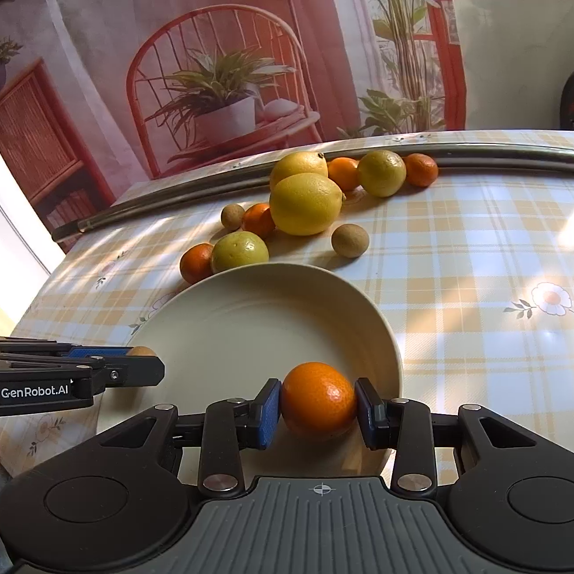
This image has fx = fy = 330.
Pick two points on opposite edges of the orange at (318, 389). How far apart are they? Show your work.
Actual size ≈ 3.1 cm
Edges: (318, 362), (318, 438)
Apparent size = 438 - 362 = 76 px
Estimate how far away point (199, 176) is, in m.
0.49
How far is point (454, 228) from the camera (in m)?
0.25
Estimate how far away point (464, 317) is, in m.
0.20
